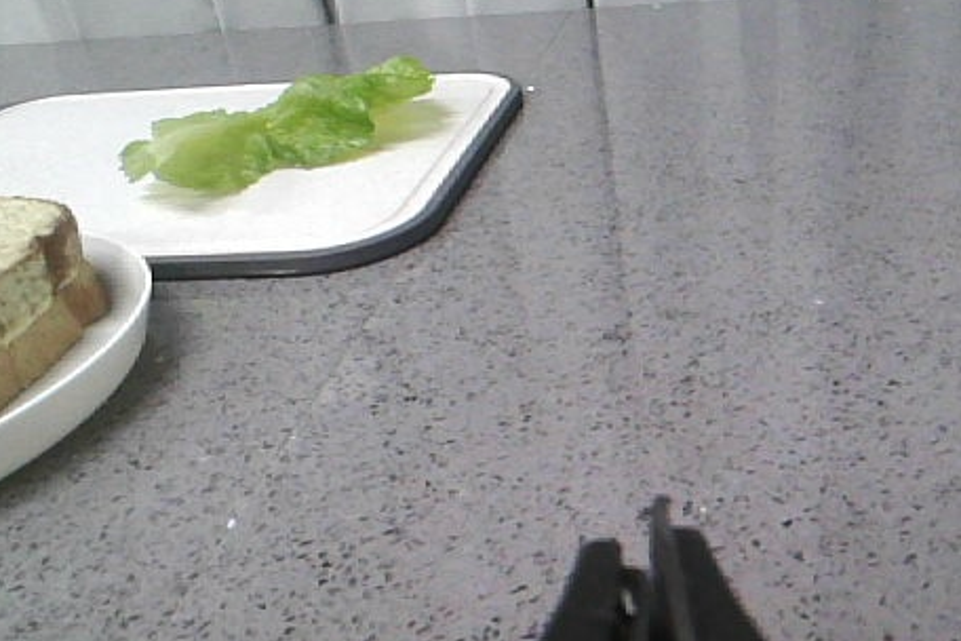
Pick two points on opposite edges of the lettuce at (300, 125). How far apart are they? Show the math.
True size ≈ 13.6 cm
Edge pixels: (128, 174), (428, 89)
Size in pixels = √((428 - 128)² + (174 - 89)²) = 312 px
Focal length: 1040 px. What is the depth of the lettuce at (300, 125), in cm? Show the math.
Depth = focal length · true size / size in pixels = 1040 · 13.6 / 312 = 45.3 cm
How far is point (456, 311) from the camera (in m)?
0.343
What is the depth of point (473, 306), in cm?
34.5
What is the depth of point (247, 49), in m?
0.715
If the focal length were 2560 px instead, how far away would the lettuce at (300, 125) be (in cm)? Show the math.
Depth = focal length · true size / size in pixels = 2560 · 13.6 / 312 = 111.6 cm
